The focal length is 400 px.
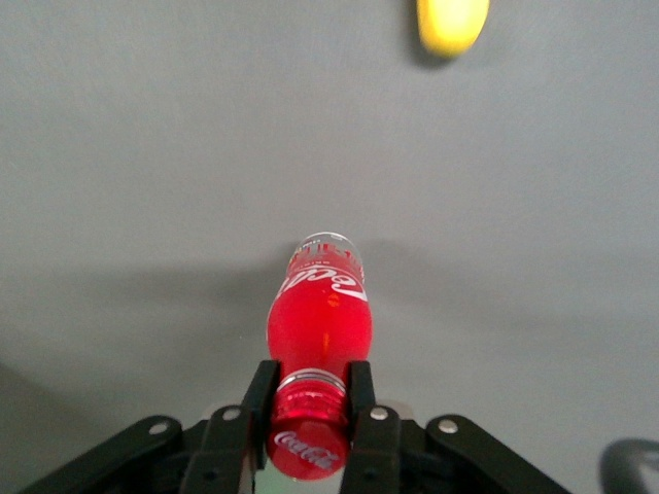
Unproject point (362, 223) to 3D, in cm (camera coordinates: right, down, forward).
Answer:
(2.6, -2.2, 36.5)

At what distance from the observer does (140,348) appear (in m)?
0.391

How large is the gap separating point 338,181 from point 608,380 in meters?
0.359

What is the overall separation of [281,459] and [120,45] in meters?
0.339

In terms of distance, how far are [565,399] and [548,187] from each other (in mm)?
236

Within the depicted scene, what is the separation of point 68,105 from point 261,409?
1.096ft

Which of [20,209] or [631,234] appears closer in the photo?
[20,209]

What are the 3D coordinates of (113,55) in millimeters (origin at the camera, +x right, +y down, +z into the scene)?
(-179, -157, 319)

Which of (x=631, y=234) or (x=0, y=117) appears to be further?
(x=631, y=234)

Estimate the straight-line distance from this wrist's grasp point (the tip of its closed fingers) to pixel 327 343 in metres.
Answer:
0.017

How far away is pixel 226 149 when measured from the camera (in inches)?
13.49

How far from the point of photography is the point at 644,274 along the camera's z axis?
38.9 centimetres

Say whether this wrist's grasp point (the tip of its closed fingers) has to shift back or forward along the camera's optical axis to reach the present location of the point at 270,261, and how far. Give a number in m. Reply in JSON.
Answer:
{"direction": "forward", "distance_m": 0.217}

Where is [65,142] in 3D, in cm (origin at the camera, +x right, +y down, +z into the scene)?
(-23.0, -9.0, 33.6)

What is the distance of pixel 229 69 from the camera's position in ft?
1.067

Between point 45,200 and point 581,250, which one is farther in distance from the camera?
point 581,250

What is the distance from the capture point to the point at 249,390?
0.416 feet

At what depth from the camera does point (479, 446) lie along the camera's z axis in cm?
9.3

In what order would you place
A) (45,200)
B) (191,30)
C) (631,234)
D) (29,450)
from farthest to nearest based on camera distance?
1. (29,450)
2. (631,234)
3. (45,200)
4. (191,30)

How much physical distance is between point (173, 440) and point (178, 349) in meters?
0.317

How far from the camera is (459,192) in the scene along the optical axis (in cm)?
36.0

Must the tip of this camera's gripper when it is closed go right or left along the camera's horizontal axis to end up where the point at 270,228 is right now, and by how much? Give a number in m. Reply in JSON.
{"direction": "left", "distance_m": 0.049}

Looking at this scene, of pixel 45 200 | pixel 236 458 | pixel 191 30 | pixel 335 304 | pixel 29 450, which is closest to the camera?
pixel 236 458

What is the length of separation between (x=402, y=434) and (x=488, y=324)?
1.062ft

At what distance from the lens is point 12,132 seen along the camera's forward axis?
1.091 feet

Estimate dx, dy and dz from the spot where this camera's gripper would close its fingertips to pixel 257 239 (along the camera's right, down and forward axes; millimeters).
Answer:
(-61, -61, 211)

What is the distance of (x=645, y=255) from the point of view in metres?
0.383
